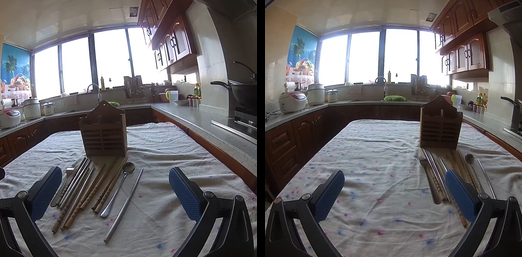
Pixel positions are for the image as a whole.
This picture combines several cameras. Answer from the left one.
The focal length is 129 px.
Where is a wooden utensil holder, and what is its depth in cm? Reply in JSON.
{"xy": [104, 132], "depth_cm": 38.3}
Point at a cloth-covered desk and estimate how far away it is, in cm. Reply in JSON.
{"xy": [164, 145], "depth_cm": 42.4}
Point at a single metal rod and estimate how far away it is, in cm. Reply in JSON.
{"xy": [128, 199], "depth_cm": 21.2}
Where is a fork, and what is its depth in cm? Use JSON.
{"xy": [70, 172], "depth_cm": 32.0}
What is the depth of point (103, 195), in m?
0.230
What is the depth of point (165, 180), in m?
0.249
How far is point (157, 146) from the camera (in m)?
0.427
